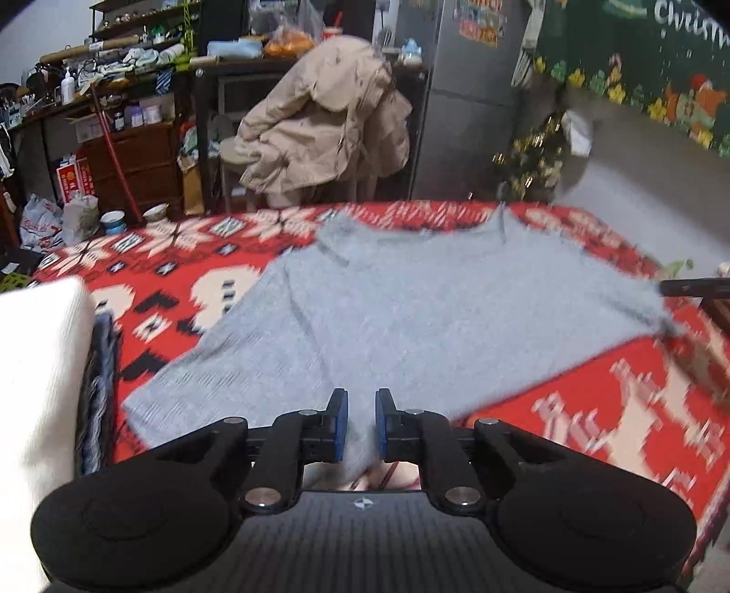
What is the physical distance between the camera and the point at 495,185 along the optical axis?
150.0cm

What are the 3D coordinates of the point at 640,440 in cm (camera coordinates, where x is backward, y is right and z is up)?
(-19.7, 22.8, -10.1)

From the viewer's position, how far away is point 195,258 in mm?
318

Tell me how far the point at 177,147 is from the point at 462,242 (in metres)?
1.483

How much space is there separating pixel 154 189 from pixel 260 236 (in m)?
1.369

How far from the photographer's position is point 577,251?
0.409 metres

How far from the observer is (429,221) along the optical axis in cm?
44.0

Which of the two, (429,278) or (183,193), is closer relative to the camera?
(429,278)

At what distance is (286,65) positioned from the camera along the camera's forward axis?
3.527ft

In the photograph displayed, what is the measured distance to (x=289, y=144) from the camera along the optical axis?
0.817 m

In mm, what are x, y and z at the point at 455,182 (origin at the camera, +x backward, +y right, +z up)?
(-1569, 460, 683)

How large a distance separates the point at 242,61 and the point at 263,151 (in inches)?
25.05

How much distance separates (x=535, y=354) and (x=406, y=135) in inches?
41.22

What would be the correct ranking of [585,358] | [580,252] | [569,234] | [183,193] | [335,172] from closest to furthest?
[585,358], [580,252], [569,234], [335,172], [183,193]

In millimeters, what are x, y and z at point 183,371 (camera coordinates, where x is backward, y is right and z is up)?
(-205, -122, -36)

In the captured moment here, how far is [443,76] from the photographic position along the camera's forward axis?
1177 millimetres

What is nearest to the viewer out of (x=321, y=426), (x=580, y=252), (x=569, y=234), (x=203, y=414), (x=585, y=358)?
(x=321, y=426)

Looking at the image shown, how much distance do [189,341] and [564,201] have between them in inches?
63.55

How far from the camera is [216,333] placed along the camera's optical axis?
9.07 inches

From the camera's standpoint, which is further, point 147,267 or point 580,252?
point 580,252

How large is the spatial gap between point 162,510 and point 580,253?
510 mm

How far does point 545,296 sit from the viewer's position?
31.8 centimetres

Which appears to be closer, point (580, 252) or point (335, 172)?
point (580, 252)
